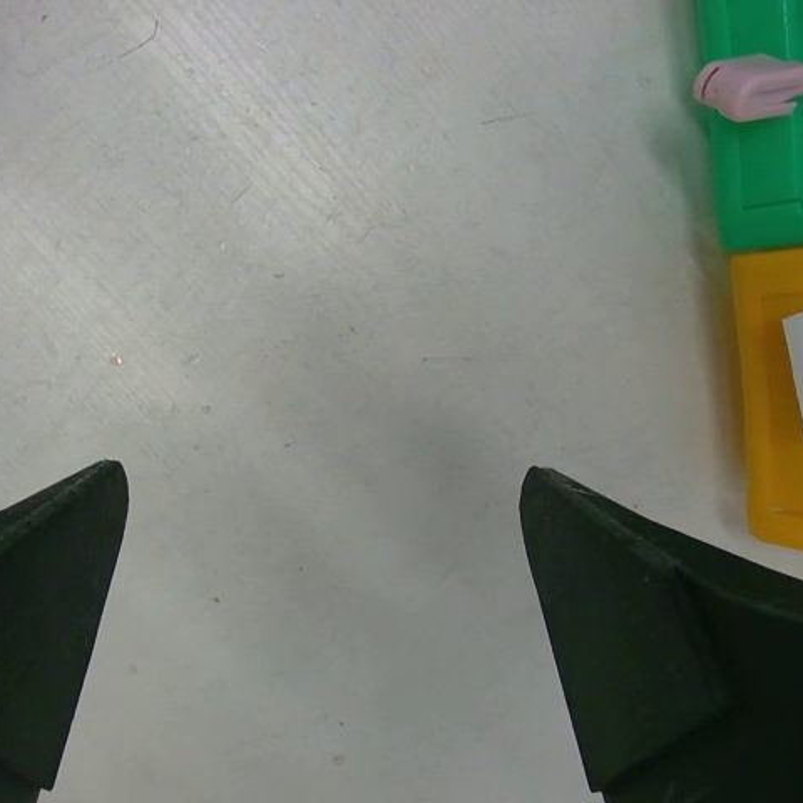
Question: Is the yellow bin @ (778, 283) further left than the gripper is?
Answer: nope

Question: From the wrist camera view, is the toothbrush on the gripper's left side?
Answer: nope

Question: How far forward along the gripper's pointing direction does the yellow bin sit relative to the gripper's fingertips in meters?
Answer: 0.103 m

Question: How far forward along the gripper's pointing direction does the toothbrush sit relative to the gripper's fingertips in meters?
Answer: 0.128 m

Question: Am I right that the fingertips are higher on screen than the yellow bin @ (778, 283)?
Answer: nope

